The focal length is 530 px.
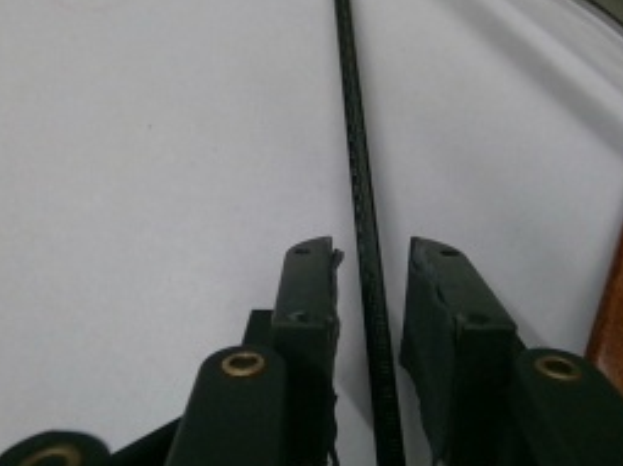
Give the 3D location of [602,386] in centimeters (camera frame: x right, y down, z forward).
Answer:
(3.5, 1.9, 6.3)

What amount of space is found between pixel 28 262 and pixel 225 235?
49 millimetres

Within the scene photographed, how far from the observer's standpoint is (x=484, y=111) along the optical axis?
138 mm

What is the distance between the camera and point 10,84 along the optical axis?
15.3 cm

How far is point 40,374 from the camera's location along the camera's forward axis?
121mm

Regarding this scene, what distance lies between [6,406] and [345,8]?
13.4 cm

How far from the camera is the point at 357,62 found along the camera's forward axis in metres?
0.15

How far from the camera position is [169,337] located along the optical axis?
12.2cm

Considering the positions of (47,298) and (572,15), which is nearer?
(47,298)

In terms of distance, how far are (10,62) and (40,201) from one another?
0.05 meters

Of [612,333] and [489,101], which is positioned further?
[489,101]

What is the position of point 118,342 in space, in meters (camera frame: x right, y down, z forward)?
(-0.044, 0.025, 0.122)

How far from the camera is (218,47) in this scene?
0.492 feet

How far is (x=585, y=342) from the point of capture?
4.68 inches

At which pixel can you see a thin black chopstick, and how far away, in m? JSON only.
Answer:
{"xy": [355, 132], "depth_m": 0.137}

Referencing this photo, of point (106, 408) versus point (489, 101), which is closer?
point (106, 408)

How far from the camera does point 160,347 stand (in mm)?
121

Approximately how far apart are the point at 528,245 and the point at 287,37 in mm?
85
